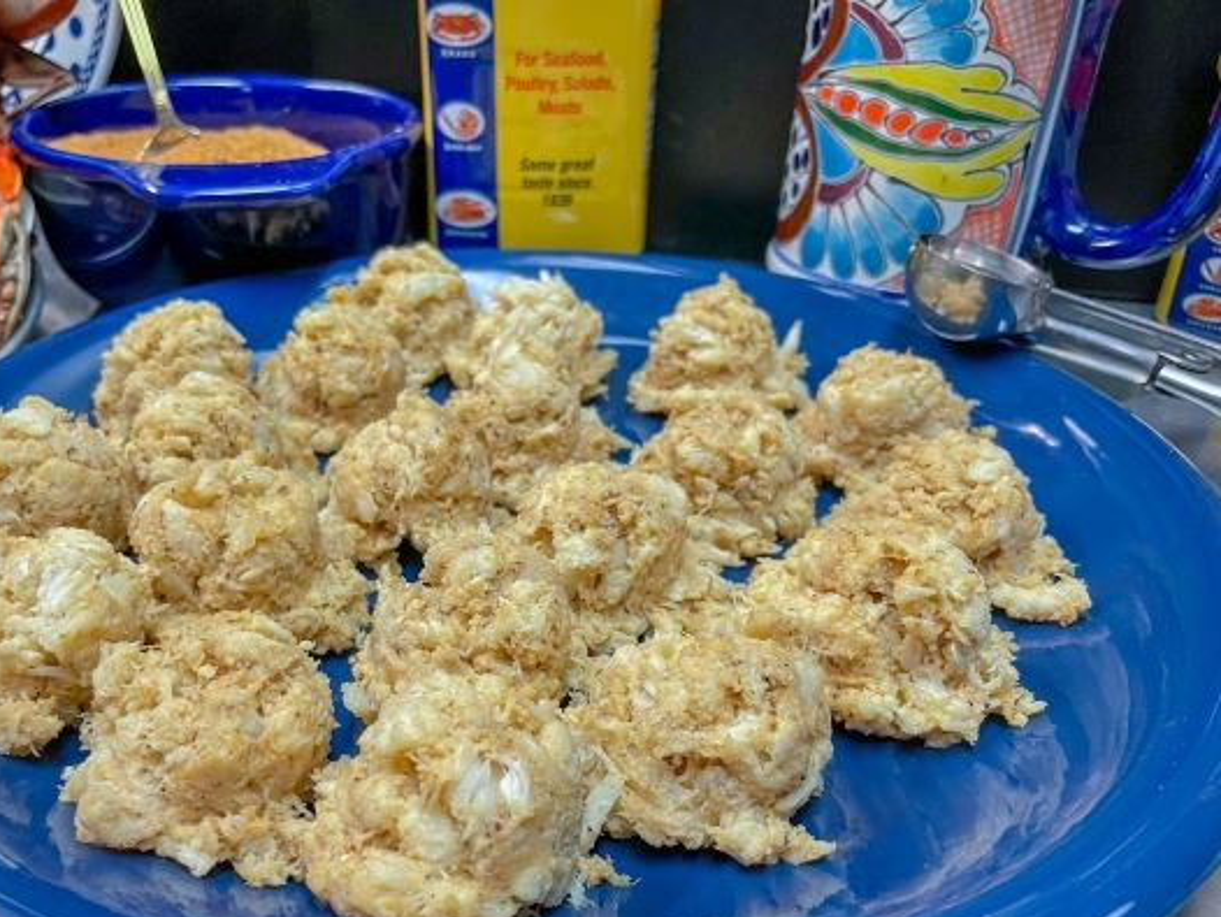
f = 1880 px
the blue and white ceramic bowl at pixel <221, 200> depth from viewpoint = 22.0 in.
